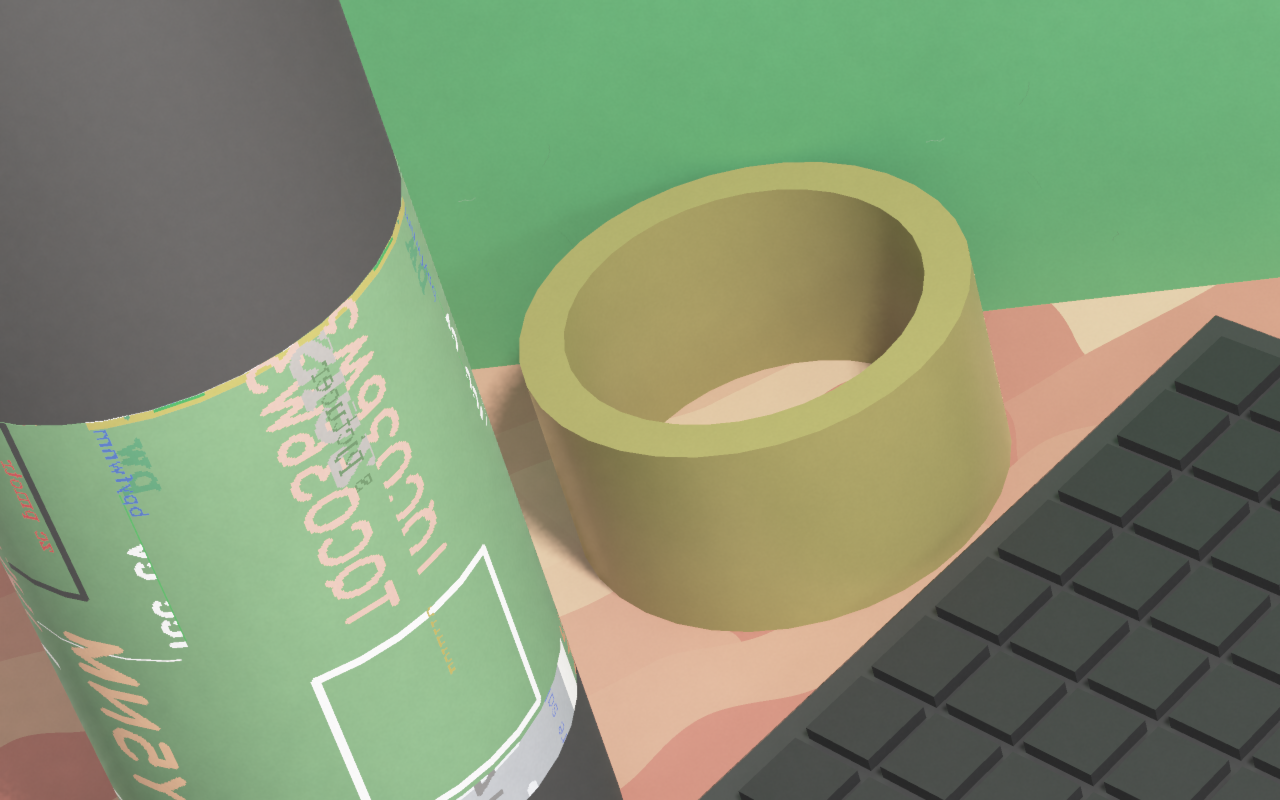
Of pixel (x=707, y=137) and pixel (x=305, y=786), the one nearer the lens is pixel (x=305, y=786).
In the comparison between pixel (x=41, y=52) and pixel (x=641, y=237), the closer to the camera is pixel (x=41, y=52).
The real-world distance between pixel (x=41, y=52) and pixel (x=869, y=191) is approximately 26 centimetres.
